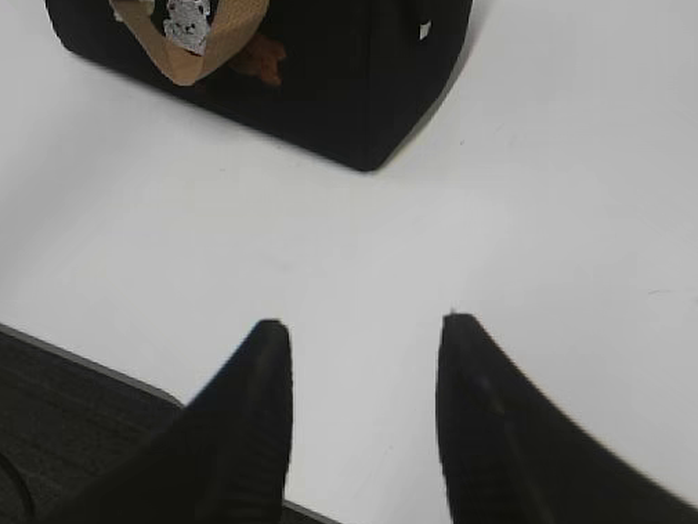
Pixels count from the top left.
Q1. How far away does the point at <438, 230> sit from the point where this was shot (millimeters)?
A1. 423

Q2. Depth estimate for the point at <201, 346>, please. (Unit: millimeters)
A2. 386

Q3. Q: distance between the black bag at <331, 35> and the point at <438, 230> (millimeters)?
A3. 135

